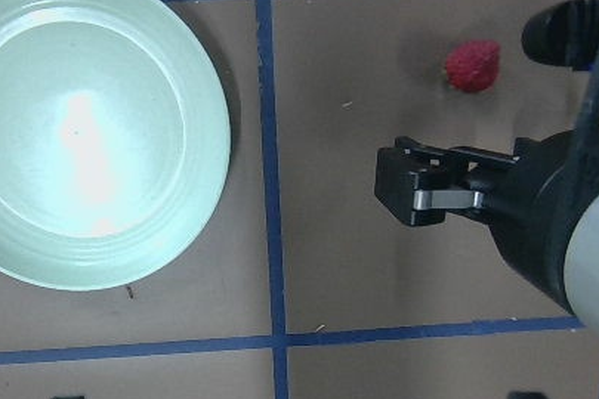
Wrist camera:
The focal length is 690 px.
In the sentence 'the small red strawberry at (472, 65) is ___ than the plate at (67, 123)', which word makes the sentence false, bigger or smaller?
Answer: Bigger
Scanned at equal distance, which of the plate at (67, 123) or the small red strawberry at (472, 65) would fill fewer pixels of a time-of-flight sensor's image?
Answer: The small red strawberry
